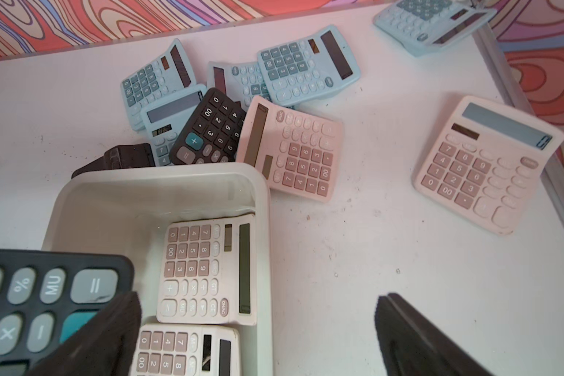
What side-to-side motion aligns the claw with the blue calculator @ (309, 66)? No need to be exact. 8 centimeters right, roughly.
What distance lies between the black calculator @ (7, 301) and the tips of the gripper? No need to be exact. It measures 16 centimeters.
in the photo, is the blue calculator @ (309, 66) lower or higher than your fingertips In the photo, the blue calculator @ (309, 66) appears higher than the fingertips.
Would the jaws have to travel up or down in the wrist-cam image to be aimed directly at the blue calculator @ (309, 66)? Should be up.
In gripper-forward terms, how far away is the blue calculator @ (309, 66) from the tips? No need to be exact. 38 centimeters forward.
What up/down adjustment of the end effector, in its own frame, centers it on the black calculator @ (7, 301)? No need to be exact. Move the gripper 4 centimeters down.
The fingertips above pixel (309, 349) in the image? Yes.
